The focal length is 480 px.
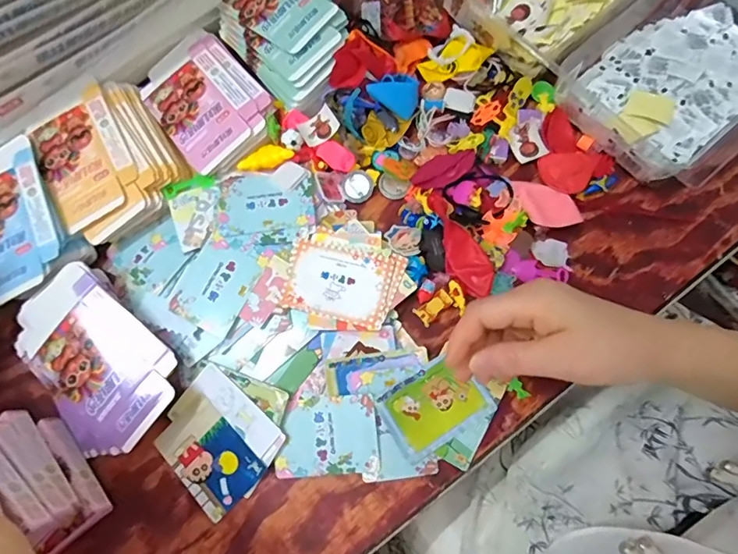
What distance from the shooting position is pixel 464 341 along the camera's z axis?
1.048 ft

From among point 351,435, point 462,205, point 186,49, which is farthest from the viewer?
point 186,49

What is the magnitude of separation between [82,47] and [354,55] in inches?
10.25

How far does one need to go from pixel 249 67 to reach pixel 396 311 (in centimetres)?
28.3

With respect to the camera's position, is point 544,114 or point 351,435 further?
point 544,114

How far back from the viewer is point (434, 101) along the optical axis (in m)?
0.456

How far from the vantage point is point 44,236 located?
41.8cm

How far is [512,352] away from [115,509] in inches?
13.68

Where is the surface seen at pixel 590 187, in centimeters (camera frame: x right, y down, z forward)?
(20.1, -8.1, 43.3)

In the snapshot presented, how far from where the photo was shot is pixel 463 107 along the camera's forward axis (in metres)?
0.467

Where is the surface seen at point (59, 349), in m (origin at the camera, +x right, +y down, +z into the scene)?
(-0.259, 0.060, 0.398)

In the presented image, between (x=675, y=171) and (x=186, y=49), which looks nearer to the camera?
(x=675, y=171)

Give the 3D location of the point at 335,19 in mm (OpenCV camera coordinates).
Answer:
(-32, -240, 442)

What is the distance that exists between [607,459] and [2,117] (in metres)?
0.622

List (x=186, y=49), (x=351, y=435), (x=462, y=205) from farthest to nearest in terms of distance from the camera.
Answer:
(x=186, y=49), (x=462, y=205), (x=351, y=435)

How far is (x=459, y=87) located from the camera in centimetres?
47.2

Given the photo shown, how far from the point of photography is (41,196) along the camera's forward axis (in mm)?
429

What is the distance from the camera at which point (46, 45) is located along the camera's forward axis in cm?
43.3

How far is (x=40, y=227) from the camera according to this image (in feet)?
1.378

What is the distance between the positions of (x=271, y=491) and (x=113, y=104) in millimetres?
389

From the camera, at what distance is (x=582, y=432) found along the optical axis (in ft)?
1.433

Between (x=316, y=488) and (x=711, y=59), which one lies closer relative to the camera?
(x=316, y=488)

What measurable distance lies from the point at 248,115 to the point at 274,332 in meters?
0.208
